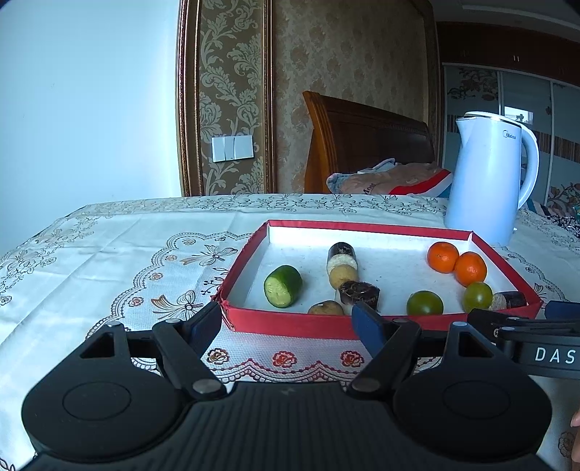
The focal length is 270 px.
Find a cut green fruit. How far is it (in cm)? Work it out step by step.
Location: (282, 285)
Edge pixels: (268, 301), (298, 271)
Apparent size = √((298 − 268)² + (301 − 271)²) = 42 px
Real size ≈ 4.0 cm
Depth = focal length × real size ÷ apparent size = 270 × 4.0 ÷ 42 = 25.7 cm
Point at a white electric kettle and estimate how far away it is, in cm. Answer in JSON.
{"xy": [486, 196], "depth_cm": 37.7}
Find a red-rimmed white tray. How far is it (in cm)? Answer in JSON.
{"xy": [391, 254], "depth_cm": 35.6}
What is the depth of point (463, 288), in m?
0.272
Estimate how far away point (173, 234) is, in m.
0.429
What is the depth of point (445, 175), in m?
1.679
